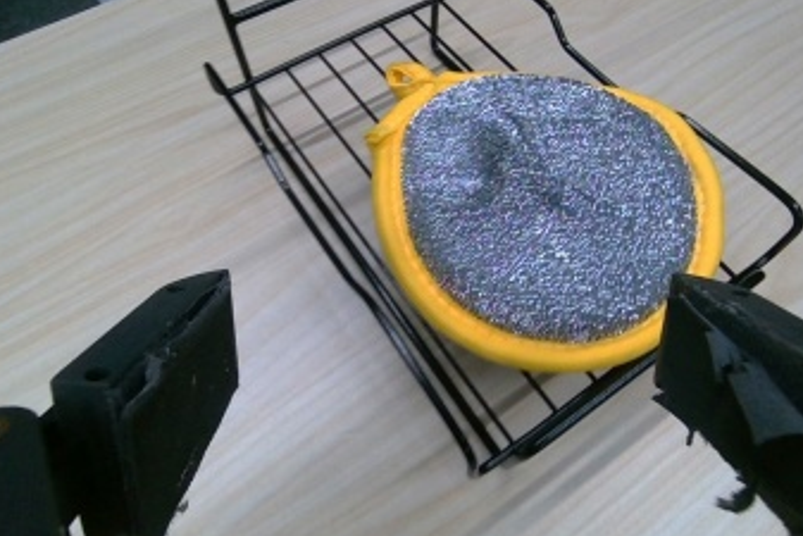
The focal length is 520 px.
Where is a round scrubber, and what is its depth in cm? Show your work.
Pixel: (549, 196)
Endpoints: (376, 208), (720, 239)
Span in the image = √((720 − 376)² + (239 − 208)²) = 345 px
Actual span ≈ 11.6 cm
Distance from the camera = focal length × actual span ÷ span in the image = 520 × 11.6 ÷ 345 = 17.5 cm
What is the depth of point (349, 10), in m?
0.304
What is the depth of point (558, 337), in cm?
16.0
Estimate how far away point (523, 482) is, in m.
0.191
